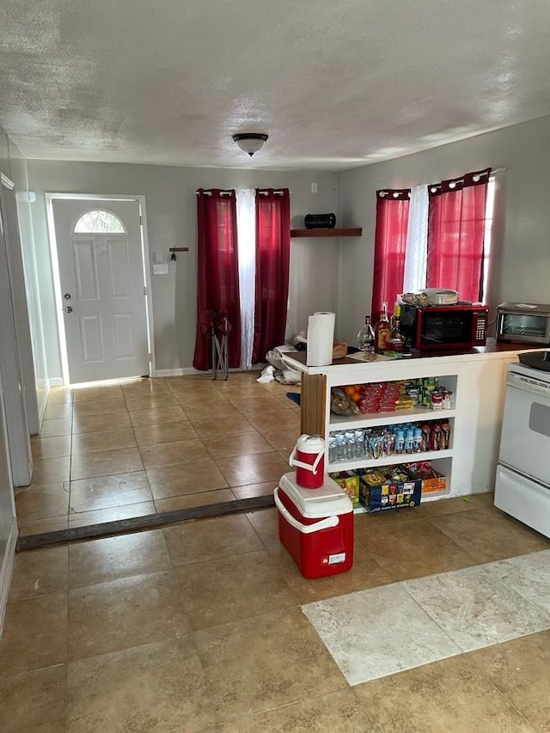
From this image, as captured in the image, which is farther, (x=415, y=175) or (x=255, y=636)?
(x=415, y=175)

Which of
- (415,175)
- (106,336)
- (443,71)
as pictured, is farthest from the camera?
(106,336)

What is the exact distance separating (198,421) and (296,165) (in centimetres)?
307

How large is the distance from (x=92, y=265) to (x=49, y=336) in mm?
904

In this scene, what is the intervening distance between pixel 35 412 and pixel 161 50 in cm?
319

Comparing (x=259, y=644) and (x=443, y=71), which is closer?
(x=259, y=644)

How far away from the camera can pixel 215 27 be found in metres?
2.09

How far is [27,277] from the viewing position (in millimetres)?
4824

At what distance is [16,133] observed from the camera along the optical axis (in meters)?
4.11

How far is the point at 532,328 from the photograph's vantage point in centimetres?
346

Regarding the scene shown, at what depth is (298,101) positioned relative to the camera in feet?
10.3

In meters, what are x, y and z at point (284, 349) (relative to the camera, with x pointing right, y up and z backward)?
(0.11, 0.21, -6.43)

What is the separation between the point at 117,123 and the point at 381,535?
10.4 ft

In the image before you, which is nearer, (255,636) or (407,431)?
(255,636)

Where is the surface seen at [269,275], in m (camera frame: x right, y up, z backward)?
(-0.07, 1.08, -6.37)

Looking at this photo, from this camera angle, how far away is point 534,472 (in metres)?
2.84

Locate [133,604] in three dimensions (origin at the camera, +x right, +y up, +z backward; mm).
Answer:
(-620, -1043, -2359)

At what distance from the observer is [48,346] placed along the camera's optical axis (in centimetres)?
588

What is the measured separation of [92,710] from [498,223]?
13.0 ft

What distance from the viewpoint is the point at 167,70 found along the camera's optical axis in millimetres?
2586

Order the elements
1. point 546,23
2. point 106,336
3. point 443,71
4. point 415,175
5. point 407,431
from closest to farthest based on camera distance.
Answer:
point 546,23, point 443,71, point 407,431, point 415,175, point 106,336

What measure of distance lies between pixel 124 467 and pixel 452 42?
317 cm

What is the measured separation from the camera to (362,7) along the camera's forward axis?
192cm
